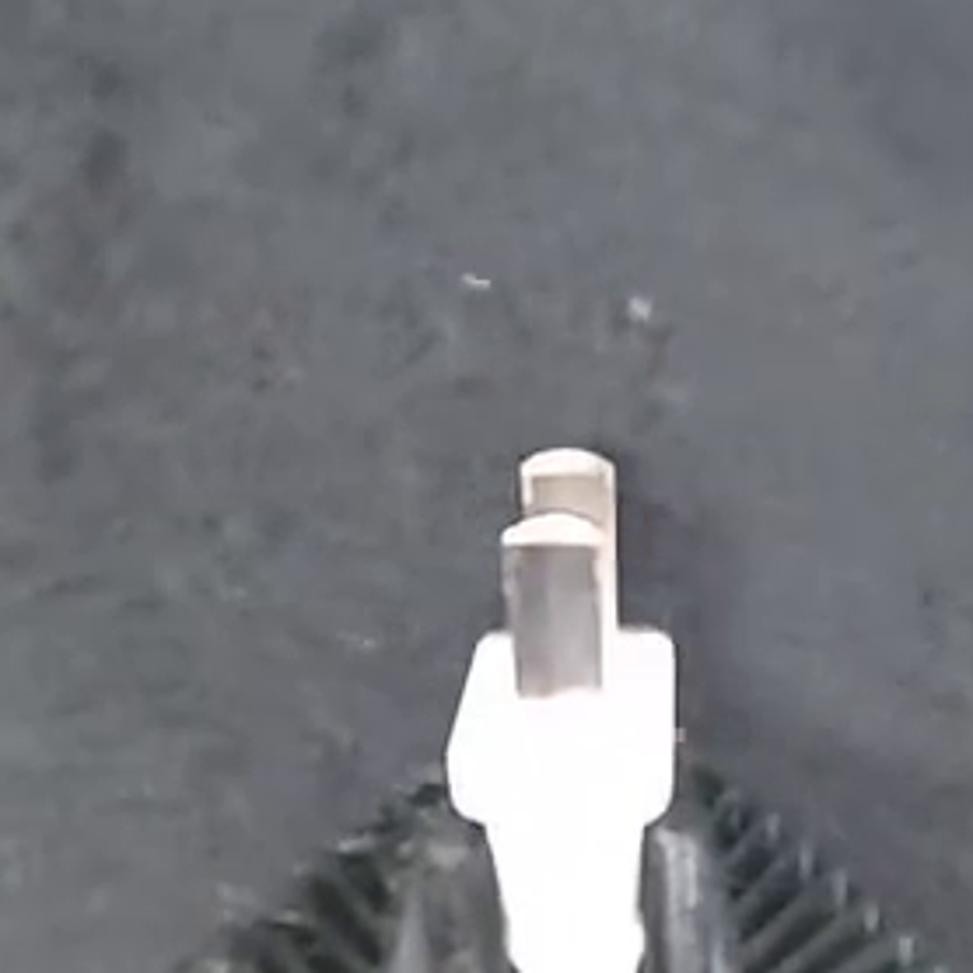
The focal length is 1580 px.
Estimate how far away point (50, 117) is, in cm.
10.3
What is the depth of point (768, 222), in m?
0.108
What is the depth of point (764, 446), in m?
0.114
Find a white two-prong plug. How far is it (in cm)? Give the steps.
Pixel: (565, 775)
Endpoints: (453, 801), (670, 801)
Span in pixels = 670 - 453 = 217 px
True span ≈ 1.5 cm
Distance from the camera = focal length · true span / span in pixels = 1580 · 1.5 / 217 = 10.9 cm
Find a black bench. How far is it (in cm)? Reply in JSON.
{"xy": [5, 197], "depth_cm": 10.5}
